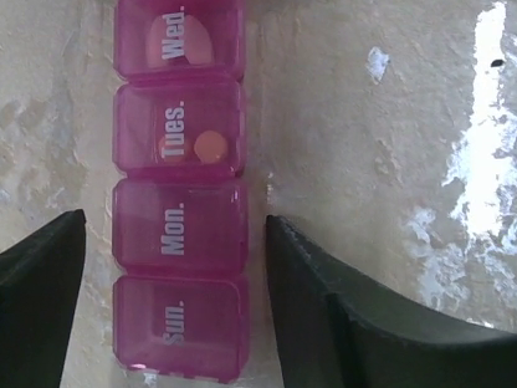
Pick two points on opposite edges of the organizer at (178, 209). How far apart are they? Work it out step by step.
Actual size ~ 4.0 cm
Edge pixels: (114, 113), (245, 113)
Size in pixels = 245 - 114 = 131 px
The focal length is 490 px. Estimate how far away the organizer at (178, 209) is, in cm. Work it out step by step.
Distance = focal length * actual size / size in pixels = 490 * 4.0 / 131 = 15.0 cm
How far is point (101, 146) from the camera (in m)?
0.174
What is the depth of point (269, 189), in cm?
15.5
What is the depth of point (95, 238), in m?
0.172
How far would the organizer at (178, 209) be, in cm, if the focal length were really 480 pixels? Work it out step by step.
Distance = focal length * actual size / size in pixels = 480 * 4.0 / 131 = 14.7 cm
